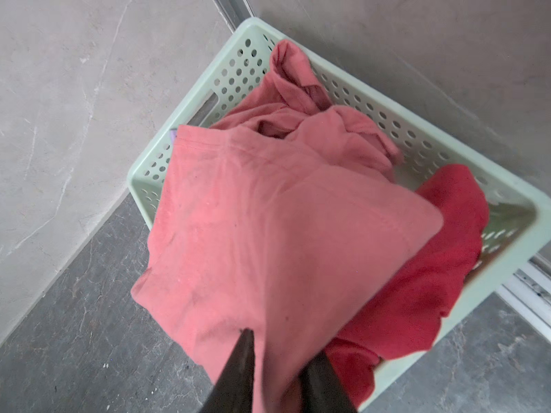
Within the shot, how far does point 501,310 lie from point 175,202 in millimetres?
310

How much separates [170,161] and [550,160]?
30.4cm

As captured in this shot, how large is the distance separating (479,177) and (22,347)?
0.78m

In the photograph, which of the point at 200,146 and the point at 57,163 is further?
the point at 57,163

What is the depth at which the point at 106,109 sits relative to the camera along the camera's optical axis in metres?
0.36

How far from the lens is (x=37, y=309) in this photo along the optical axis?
1.573 ft

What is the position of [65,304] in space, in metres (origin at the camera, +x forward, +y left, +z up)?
(0.445, 0.398, -0.174)

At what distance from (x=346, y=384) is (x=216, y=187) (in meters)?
0.14

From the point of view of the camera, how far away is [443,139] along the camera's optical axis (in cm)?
16.7

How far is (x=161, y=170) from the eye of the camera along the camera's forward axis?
32.9 centimetres

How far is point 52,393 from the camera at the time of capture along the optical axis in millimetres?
408

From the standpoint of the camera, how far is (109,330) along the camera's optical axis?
1.258ft

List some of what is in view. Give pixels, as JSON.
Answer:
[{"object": "salmon-pink t-shirt", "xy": [265, 232]}, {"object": "deep-red t-shirt", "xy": [437, 267]}]

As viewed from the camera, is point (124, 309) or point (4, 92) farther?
point (124, 309)

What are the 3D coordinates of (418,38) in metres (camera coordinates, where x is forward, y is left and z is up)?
(0.164, -0.103, 0.113)

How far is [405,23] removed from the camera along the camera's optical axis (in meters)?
0.16

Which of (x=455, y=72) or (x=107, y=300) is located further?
(x=107, y=300)

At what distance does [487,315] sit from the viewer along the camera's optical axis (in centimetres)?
20.0
